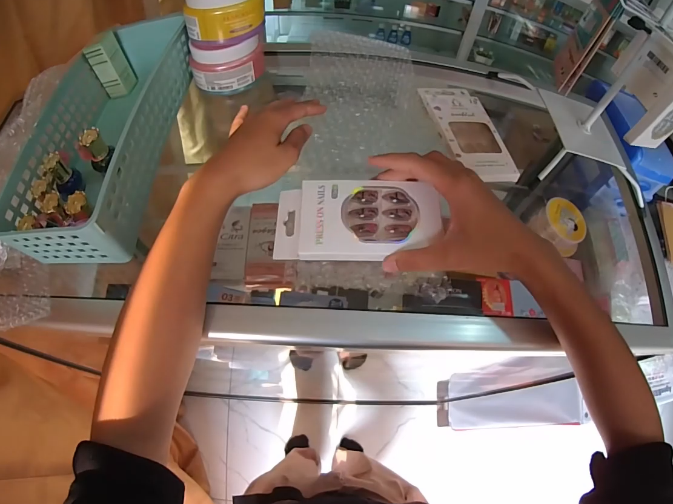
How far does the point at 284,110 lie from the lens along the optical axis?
1.050 feet

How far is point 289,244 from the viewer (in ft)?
1.02

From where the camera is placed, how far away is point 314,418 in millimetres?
1192

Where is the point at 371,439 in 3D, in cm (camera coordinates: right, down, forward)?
(12.5, 64.6, 117.2)

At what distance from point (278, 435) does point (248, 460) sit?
138mm

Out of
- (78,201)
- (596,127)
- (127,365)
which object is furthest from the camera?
(596,127)

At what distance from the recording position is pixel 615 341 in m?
0.23

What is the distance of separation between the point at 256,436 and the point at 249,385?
0.18 meters

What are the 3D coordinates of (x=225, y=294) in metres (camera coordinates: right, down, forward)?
(-0.106, 0.039, 0.344)

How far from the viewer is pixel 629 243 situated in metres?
0.46

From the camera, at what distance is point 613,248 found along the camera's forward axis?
46.9cm

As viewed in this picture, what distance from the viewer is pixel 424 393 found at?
1248 millimetres

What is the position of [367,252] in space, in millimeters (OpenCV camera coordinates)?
(25, 1, 291)

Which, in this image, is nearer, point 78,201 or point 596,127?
point 78,201

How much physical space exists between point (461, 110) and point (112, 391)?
428mm

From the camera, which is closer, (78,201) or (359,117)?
(78,201)

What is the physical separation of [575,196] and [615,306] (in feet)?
0.70

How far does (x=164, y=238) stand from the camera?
0.25m

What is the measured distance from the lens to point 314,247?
0.967ft

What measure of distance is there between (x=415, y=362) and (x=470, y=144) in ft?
3.45

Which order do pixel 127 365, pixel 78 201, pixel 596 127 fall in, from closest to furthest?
pixel 127 365, pixel 78 201, pixel 596 127

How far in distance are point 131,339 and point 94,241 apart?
0.296 feet

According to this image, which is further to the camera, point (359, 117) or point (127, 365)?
point (359, 117)
